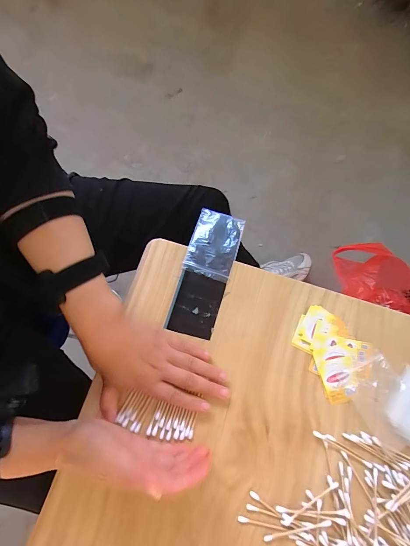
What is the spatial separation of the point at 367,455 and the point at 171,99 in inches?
51.21

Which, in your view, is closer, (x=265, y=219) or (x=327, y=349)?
(x=327, y=349)

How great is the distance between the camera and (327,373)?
35.6cm

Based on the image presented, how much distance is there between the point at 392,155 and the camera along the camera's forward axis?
3.845 feet

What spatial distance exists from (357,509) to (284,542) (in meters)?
0.086

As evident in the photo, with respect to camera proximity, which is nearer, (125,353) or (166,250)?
(125,353)

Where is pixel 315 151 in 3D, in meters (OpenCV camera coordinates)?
(0.440, -0.484, 1.163)

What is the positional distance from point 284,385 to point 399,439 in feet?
0.460

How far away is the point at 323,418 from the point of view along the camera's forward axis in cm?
34.3

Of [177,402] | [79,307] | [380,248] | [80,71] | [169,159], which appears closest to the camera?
[79,307]

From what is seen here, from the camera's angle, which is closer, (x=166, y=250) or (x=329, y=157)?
(x=166, y=250)

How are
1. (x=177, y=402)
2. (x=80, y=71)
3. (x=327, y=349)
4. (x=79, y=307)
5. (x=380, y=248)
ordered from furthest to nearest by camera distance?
(x=80, y=71) > (x=380, y=248) > (x=327, y=349) > (x=177, y=402) > (x=79, y=307)

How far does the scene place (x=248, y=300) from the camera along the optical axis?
376 mm

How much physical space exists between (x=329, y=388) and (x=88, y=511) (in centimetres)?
29.8

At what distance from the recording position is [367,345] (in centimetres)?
36.6

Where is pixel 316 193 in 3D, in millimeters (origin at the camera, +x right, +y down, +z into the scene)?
(424, -302, 1111)

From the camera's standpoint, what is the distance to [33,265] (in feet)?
0.940

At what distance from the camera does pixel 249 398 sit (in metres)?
0.346

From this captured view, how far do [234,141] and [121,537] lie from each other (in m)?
1.346

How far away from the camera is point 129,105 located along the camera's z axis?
117.6 centimetres

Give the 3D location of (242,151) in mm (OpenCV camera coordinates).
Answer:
(166, -549, 1314)

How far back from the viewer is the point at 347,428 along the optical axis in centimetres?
33.9

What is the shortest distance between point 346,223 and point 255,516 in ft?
3.472
